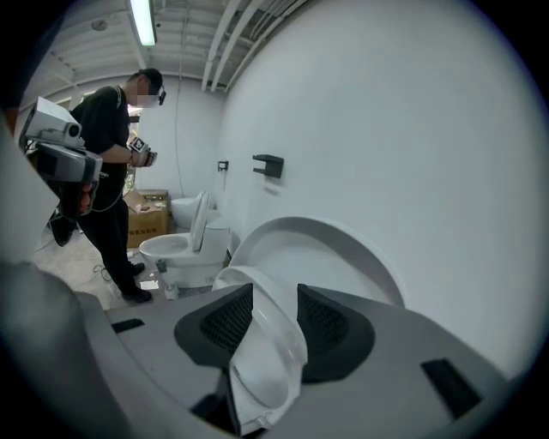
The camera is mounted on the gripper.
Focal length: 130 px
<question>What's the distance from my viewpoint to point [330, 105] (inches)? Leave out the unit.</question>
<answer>13.4</answer>
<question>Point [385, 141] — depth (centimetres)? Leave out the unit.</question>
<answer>23.3</answer>
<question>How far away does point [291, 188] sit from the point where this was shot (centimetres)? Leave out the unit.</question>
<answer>54.5</answer>
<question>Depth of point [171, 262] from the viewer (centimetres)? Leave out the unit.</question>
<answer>75.4</answer>
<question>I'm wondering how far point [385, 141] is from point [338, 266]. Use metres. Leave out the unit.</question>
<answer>0.332</answer>
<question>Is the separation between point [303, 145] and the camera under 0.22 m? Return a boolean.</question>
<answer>False</answer>
